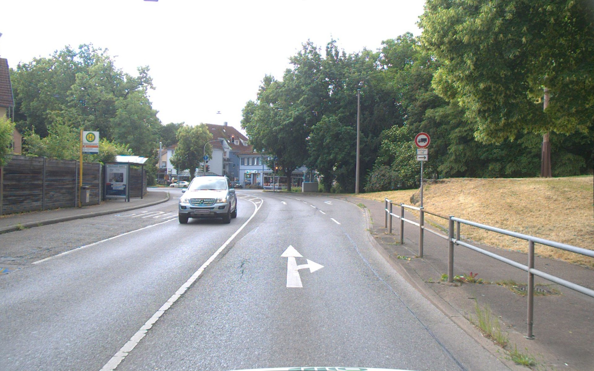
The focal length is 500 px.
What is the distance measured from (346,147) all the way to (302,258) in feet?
136

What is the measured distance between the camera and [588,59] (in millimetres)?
10754

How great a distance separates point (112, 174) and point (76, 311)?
2586cm

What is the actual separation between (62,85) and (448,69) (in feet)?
222

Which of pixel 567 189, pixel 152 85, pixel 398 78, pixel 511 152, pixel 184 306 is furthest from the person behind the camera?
pixel 398 78

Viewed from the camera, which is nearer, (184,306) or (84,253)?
(184,306)

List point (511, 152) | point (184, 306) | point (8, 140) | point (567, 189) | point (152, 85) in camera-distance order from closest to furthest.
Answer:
1. point (184, 306)
2. point (8, 140)
3. point (567, 189)
4. point (511, 152)
5. point (152, 85)

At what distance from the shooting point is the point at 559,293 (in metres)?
6.78

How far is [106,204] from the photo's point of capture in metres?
26.7

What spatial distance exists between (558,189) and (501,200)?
238cm

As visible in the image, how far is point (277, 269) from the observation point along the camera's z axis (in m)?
8.80

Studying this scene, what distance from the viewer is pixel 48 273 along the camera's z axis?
8.53 metres

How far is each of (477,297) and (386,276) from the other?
208 cm

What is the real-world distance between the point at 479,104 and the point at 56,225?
13.2 m

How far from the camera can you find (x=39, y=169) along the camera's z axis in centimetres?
1966

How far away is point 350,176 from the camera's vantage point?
52567 millimetres

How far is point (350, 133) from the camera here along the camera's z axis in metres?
51.0

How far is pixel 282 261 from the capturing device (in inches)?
382

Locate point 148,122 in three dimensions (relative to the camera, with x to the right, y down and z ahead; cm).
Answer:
(-1294, -483, 4208)

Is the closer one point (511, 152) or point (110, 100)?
point (511, 152)

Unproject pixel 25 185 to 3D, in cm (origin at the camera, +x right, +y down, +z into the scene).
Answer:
(-1028, 9, 1857)

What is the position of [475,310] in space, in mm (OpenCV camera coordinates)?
(2091, 1470, 6017)

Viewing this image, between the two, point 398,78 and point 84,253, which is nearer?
point 84,253
